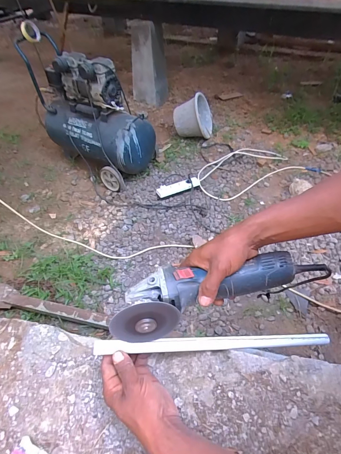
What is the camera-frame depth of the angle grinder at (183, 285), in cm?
41.2
